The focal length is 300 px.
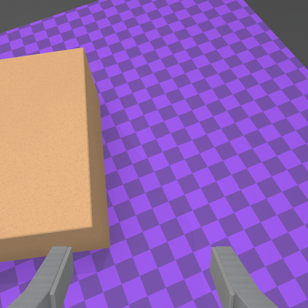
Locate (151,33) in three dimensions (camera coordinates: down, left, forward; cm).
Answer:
(-15.4, 0.4, 38.4)

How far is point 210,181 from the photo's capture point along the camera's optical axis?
0.292 meters

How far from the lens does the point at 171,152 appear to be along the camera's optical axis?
1.006ft

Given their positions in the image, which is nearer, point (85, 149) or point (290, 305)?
point (85, 149)

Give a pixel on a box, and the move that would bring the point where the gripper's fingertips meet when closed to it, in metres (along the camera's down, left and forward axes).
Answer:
(15,160), offset (-0.037, 0.098, 0.096)

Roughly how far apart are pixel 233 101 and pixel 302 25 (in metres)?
1.491

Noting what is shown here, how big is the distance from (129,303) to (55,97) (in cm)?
18.0

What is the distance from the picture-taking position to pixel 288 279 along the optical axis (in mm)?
252

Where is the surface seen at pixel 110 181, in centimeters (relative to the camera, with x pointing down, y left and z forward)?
(2.7, 4.3, 29.4)

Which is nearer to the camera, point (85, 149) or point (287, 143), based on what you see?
point (85, 149)

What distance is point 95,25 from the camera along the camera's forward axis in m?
0.394

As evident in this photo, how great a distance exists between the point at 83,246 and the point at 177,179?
0.107 meters

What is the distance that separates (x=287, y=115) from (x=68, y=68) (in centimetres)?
22.6

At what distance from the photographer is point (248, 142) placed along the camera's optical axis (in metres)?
0.310

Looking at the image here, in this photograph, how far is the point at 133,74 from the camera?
35.4 cm

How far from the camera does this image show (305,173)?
0.962 feet

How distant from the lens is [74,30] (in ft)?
1.284
